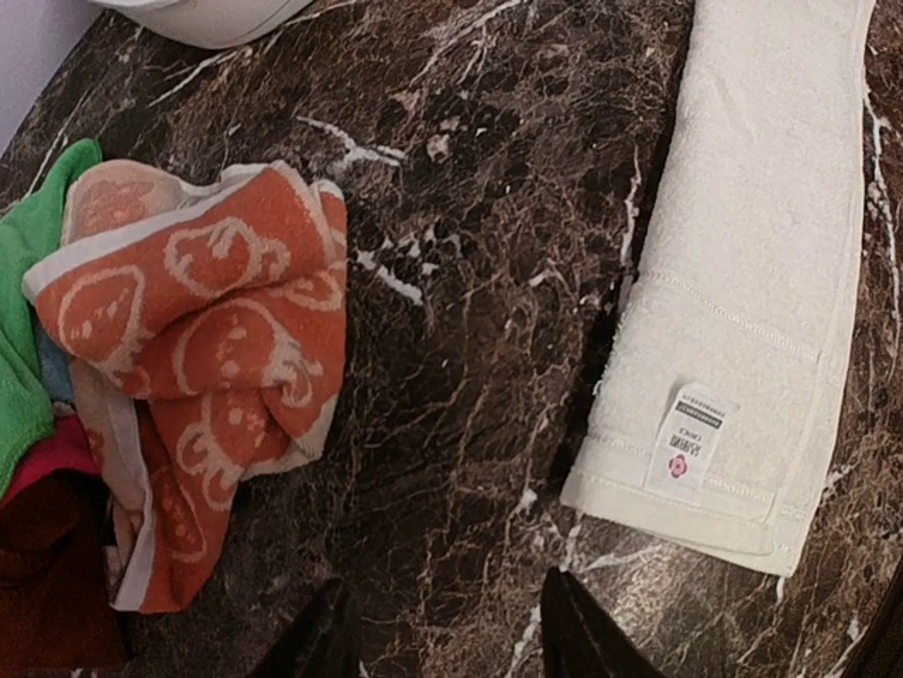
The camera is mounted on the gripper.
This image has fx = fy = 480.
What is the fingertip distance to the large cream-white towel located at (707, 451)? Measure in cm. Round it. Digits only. 15
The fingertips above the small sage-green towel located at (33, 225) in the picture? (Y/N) N
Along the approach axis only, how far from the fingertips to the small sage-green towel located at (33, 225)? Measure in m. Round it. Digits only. 0.15
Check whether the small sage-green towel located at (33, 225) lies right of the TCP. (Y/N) N
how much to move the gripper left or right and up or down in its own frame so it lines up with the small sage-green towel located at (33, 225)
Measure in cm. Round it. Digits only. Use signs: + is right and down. (-24, -6)
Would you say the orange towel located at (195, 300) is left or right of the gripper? left
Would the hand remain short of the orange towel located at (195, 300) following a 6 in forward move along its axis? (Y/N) N
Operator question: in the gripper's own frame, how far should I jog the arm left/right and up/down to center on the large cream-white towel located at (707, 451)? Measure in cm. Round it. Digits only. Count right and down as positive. (11, 3)
